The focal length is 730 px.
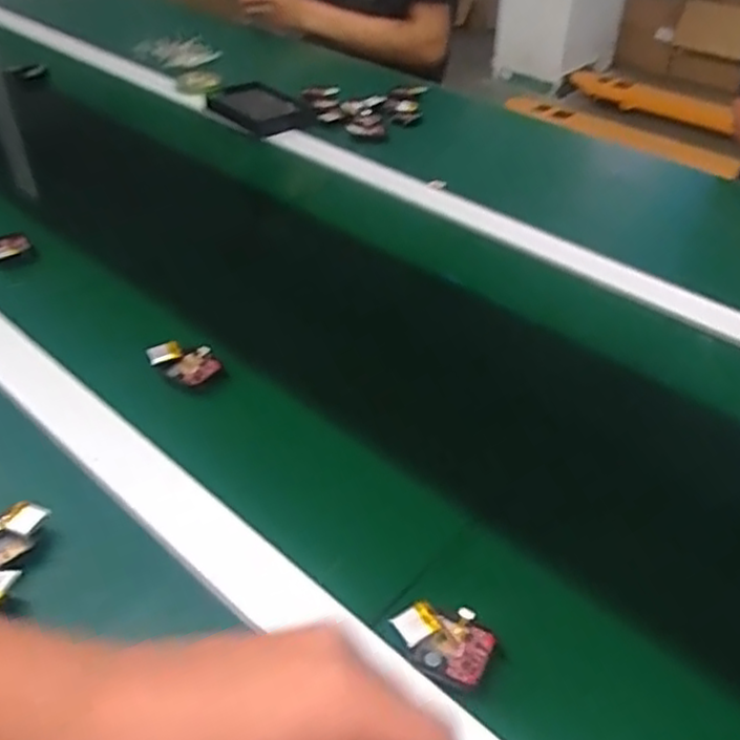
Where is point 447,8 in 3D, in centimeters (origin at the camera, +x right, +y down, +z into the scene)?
(13.5, -62.7, 121.8)

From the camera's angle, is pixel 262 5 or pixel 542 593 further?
pixel 262 5

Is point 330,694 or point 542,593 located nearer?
point 330,694

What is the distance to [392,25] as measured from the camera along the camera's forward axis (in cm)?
126.7

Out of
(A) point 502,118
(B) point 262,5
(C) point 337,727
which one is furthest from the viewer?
(B) point 262,5

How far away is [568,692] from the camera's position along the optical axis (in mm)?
388

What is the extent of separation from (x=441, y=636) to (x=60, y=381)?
352 mm

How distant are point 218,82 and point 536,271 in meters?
0.612

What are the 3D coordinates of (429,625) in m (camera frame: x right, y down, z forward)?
(0.033, 0.136, 0.398)

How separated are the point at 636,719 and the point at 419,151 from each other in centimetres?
74.7

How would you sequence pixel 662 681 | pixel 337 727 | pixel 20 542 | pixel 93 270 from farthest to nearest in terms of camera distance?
pixel 93 270 → pixel 20 542 → pixel 662 681 → pixel 337 727

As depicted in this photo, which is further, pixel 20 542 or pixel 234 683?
pixel 20 542

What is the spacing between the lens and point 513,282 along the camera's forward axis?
72.4cm

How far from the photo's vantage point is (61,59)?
1.354 metres

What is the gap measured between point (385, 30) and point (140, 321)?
822mm

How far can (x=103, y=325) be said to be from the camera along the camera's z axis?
724 mm

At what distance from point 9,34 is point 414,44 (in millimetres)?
831

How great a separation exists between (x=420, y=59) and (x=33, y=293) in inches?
33.89

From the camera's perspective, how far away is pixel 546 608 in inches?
16.16

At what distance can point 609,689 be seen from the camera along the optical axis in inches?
15.25

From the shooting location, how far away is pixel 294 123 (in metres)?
0.961

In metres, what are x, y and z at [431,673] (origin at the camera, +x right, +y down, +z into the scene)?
(0.033, 0.155, 0.384)

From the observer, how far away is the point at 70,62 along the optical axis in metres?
1.335
